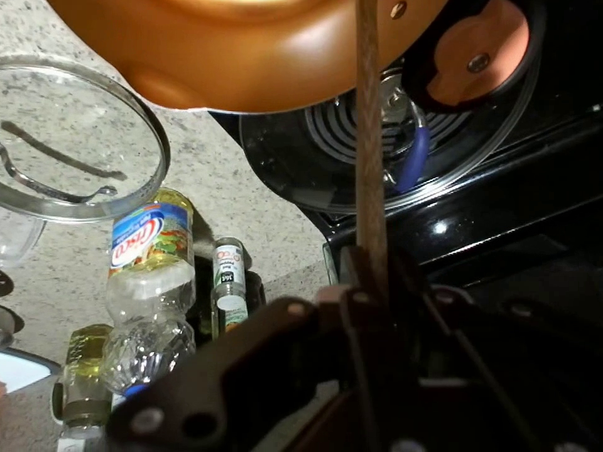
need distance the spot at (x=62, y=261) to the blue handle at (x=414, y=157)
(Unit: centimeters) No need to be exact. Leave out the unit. 55
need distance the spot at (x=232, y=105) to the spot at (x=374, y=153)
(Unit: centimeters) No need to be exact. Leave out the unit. 15
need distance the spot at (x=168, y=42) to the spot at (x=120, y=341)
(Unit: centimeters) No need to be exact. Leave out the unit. 33
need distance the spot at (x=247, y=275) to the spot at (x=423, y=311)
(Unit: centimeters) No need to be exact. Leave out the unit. 66
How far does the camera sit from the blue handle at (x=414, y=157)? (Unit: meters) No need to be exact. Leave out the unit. 0.41
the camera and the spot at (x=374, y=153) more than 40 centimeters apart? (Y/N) N
